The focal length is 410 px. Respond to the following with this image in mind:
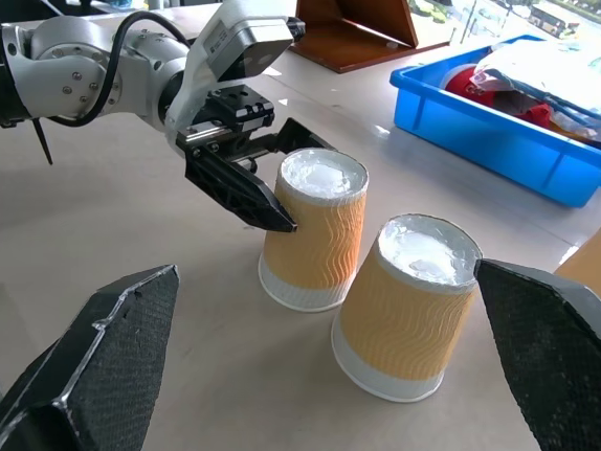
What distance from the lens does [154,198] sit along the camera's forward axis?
0.342 metres

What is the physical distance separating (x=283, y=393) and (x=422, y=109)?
0.355 metres

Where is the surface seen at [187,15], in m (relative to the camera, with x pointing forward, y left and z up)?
(0.726, 0.200, 0.374)

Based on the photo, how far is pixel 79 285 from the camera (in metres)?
0.266

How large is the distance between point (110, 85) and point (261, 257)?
0.154 metres

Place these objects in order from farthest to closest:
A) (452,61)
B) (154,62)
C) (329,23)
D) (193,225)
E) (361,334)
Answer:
(329,23) → (452,61) → (193,225) → (154,62) → (361,334)

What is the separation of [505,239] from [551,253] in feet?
0.121

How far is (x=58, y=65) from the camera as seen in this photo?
0.258 meters

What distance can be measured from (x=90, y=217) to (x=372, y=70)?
1.511 feet

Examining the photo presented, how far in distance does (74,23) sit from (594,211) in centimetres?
46.4

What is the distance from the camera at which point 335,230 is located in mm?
247

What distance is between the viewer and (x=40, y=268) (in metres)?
0.273

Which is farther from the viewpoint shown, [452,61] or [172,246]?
[452,61]

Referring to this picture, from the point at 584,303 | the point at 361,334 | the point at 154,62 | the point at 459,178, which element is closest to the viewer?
the point at 584,303

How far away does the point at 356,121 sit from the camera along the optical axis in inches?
19.26

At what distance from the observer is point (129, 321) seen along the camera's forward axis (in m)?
0.074

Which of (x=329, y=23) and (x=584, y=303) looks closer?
(x=584, y=303)

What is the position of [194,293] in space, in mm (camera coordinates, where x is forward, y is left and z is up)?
(272, 71, -46)

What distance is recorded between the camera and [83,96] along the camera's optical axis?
27.8cm

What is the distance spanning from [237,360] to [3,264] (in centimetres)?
17.6

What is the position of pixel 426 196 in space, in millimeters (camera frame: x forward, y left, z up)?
(393, -119, 27)

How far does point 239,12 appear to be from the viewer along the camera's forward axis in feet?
0.724

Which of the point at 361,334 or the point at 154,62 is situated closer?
the point at 361,334
